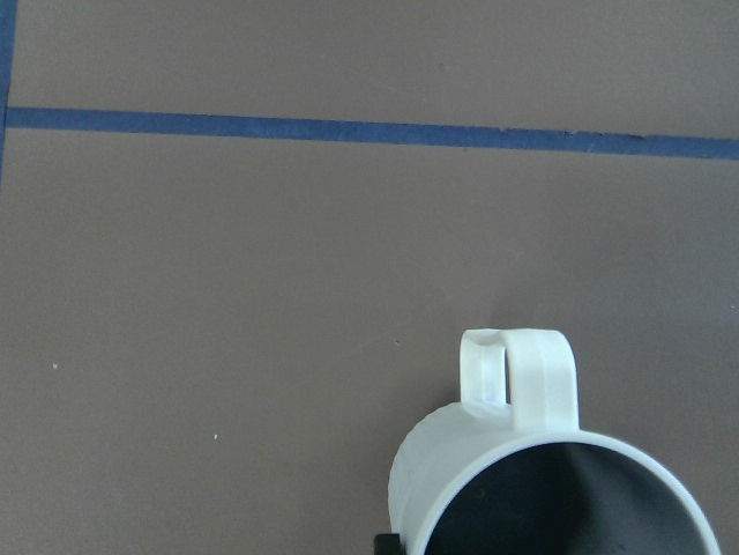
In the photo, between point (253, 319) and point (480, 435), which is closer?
point (480, 435)

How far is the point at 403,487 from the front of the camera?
202 millimetres

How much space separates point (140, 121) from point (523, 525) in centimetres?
24.1

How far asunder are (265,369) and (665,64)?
0.24m

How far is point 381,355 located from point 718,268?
0.16 m

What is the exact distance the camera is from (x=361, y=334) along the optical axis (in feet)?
0.81

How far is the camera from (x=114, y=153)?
24.8 centimetres

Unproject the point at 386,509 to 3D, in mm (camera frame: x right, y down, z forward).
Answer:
(7, 103, 242)

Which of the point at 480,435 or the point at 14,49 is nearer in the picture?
the point at 480,435

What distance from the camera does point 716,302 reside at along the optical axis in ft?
0.82

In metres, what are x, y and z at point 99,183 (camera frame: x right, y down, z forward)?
(-0.124, -0.045, 0.247)

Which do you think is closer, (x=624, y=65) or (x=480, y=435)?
(x=480, y=435)

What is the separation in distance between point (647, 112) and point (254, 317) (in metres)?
0.21

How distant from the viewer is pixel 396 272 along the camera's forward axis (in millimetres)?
247

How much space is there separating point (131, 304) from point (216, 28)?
13.4 cm

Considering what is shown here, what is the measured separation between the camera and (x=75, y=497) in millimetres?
239

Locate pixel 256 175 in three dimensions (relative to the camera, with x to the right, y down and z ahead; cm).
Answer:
(-5.2, -4.9, 24.8)

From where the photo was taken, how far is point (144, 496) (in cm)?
24.0

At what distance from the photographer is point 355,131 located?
0.25 m

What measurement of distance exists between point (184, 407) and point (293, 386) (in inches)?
1.97

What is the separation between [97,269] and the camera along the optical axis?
9.63 inches
